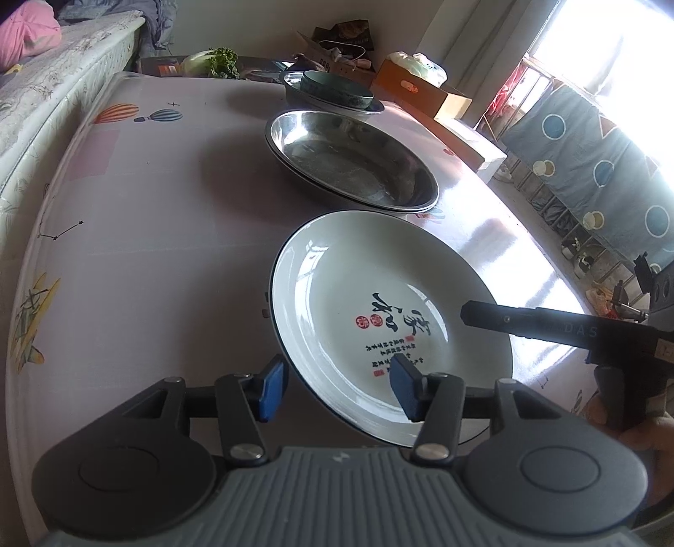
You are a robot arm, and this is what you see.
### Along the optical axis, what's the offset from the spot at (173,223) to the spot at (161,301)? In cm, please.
-3.9 cm

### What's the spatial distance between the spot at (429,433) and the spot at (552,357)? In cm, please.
31.6 cm

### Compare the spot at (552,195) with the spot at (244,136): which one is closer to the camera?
the spot at (244,136)

